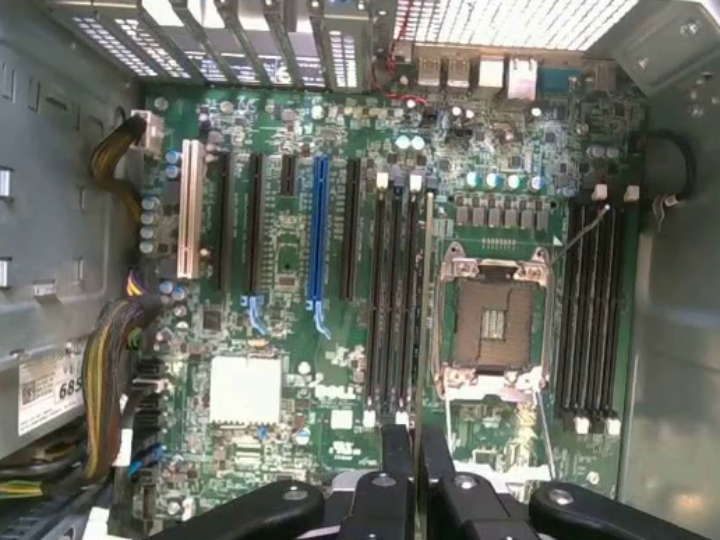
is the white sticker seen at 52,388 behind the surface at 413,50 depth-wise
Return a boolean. False
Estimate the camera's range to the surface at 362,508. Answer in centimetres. Close to 9.8 cm.
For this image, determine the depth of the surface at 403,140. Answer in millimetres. Roughly 345 mm from the viewpoint.
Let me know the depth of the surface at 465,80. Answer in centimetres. That's 33.5 cm.
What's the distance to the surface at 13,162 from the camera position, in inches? Maybe 9.3 in.
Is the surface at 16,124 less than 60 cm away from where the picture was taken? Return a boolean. True
